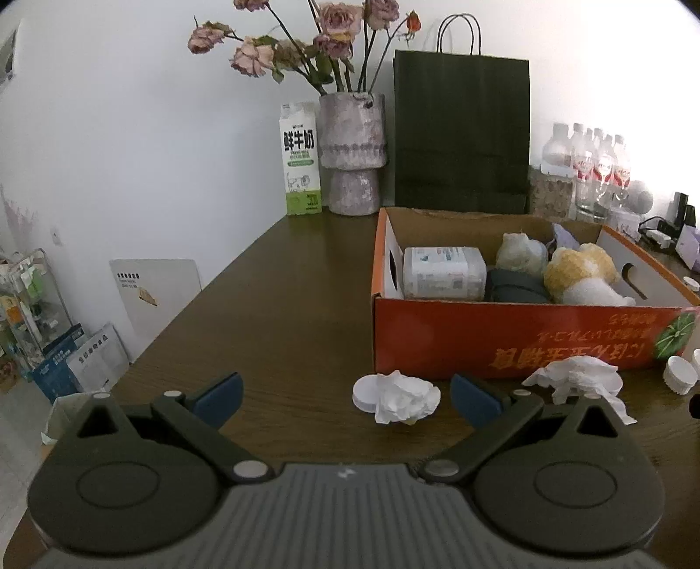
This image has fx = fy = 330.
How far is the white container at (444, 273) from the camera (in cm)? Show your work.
Actual size ≈ 8.4 cm
Edges: (402, 272), (486, 274)
Size in the image = √((486 - 402)² + (274 - 272)²) = 84 px
Distance from the camera = focal length · actual size / size in the image = 330 · 8.4 / 84 = 33.0 cm
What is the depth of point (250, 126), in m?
0.676
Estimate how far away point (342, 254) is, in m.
0.463
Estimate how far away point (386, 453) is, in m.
0.184
